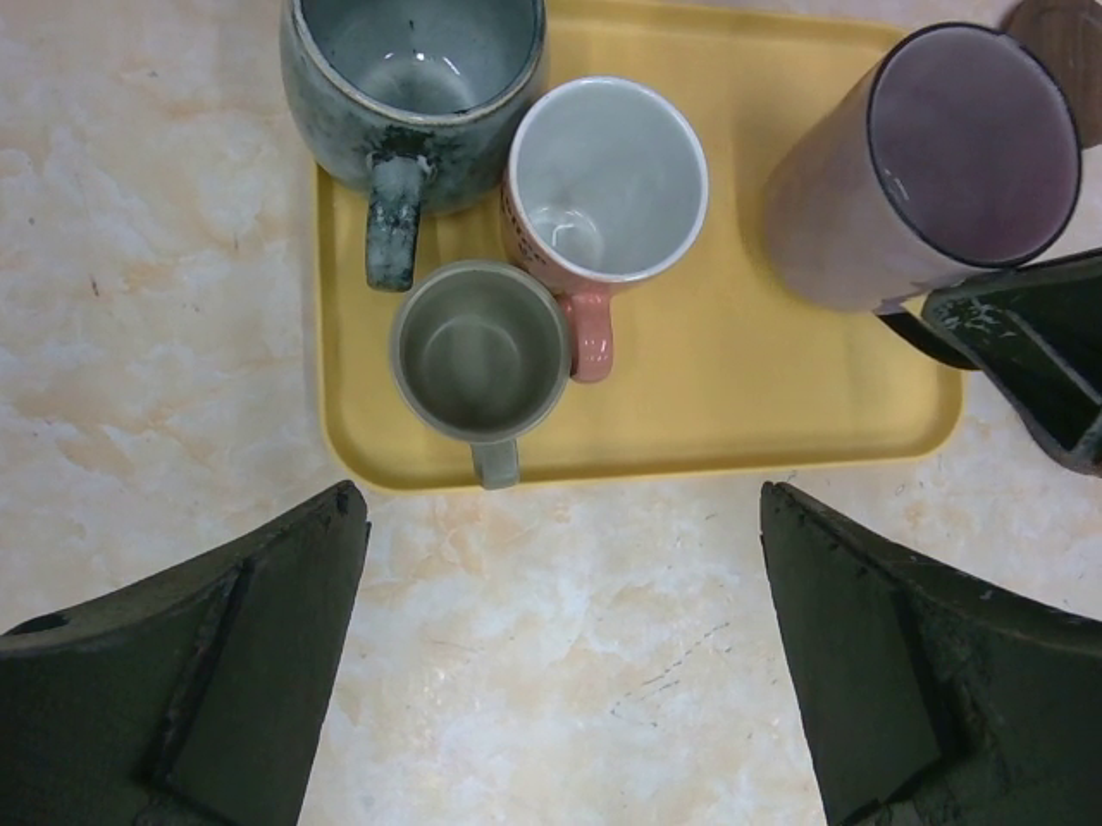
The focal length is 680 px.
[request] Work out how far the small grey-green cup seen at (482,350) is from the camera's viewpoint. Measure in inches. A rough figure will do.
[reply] 11
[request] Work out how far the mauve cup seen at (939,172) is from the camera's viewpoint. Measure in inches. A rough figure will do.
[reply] 11
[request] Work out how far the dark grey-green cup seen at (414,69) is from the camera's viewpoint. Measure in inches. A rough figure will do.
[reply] 11
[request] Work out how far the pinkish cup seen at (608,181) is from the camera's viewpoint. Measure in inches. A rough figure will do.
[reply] 11
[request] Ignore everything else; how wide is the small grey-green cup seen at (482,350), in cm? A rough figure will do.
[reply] 6
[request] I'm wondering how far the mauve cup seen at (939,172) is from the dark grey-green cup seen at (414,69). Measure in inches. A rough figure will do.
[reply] 9
